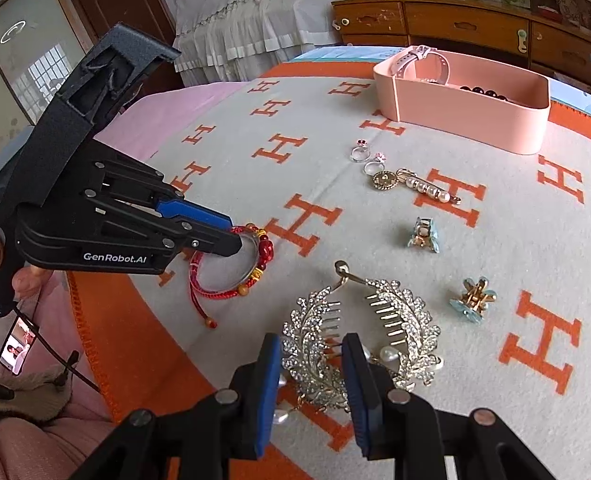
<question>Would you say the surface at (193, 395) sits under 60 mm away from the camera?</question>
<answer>nope</answer>
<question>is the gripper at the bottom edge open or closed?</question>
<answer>Open, jaws apart</answer>
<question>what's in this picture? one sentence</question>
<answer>A black gripper labeled GenRobot.AI holds a red beaded bracelet over a grey and orange cloth, while a second gripper's jaws are around a sparkly silver hair piece near some rings, small clips and a pink tray.</answer>
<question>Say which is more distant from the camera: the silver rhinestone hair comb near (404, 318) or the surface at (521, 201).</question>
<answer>Between the surface at (521, 201) and the silver rhinestone hair comb near (404, 318), the one that lies farther from the camera is the surface at (521, 201).</answer>
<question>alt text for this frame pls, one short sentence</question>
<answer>Two grippers work over jewelry and hair accessories on a cloth patterned with orange H shapes.</answer>
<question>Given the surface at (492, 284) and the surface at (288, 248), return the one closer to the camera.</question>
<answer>The surface at (492, 284) and the surface at (288, 248) differ in depth, and the closer of them is the surface at (492, 284).</answer>
